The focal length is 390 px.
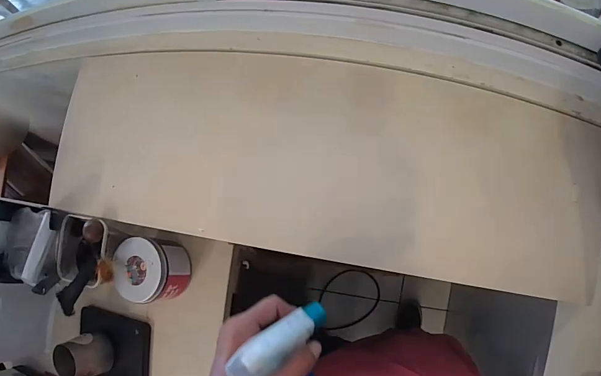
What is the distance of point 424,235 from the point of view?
422 mm

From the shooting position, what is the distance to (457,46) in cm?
42.8

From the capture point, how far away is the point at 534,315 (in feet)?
1.862

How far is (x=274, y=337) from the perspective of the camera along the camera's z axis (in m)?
0.285

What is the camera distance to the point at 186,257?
22.61 inches

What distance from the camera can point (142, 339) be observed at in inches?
21.69

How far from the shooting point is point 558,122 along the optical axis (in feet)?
1.336
